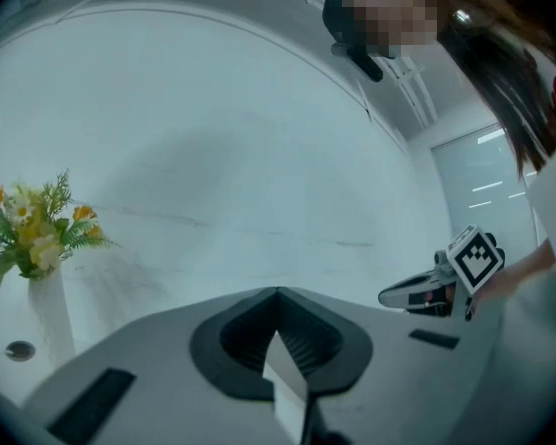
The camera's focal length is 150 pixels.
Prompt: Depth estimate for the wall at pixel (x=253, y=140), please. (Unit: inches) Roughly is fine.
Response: Looks like 13in.

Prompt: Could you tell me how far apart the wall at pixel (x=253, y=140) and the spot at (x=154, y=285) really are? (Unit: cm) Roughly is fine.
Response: ~35cm

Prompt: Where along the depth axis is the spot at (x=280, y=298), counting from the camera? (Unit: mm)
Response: Depth: 100mm.

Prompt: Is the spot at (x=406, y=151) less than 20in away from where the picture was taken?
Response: Nope

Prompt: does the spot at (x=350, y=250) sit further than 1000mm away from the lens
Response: Nope

